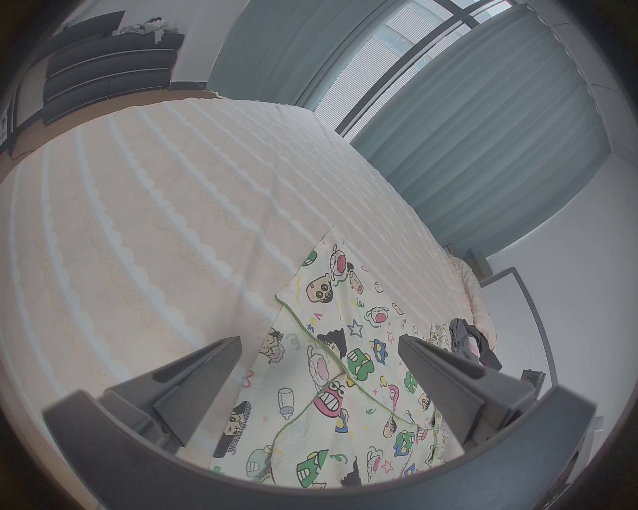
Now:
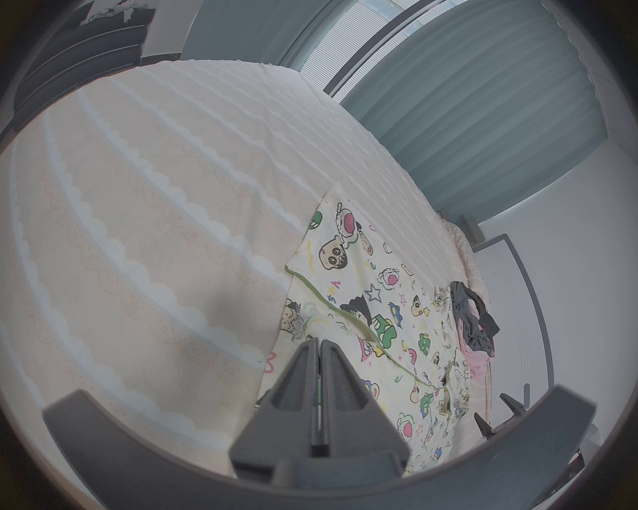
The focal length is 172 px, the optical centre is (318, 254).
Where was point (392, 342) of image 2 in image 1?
[369, 376]
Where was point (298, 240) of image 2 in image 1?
[290, 278]
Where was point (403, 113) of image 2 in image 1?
[410, 150]
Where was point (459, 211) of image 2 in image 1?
[467, 245]
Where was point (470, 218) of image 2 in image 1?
[478, 253]
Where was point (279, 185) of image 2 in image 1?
[278, 230]
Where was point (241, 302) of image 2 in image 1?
[234, 328]
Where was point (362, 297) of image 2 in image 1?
[341, 330]
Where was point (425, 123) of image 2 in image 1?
[431, 160]
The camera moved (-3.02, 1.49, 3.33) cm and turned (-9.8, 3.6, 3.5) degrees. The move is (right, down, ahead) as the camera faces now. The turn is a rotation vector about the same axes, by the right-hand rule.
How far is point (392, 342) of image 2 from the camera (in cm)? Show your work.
Same point in image 1: (369, 376)
Lens distortion: too large to triangulate
Depth ≈ 21.6 cm
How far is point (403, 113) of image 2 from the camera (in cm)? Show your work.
Same point in image 1: (410, 150)
Lens distortion: too large to triangulate
Depth ≈ 93.5 cm
